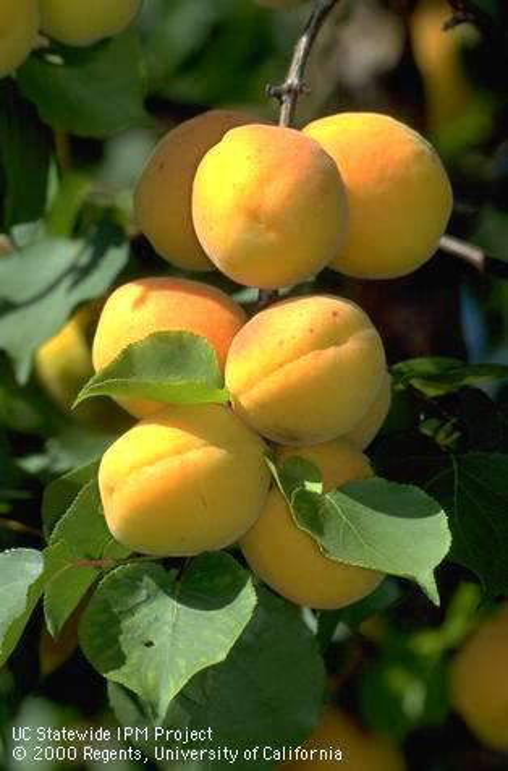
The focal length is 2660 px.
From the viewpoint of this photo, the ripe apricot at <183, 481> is 74.8 centimeters away.
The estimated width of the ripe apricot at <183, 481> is 4.9 centimeters.
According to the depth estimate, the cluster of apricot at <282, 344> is 75.2 centimeters from the camera.
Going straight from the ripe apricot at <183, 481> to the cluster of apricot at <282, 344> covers 4.8 centimeters.
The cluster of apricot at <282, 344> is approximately 8.2 centimeters in width.
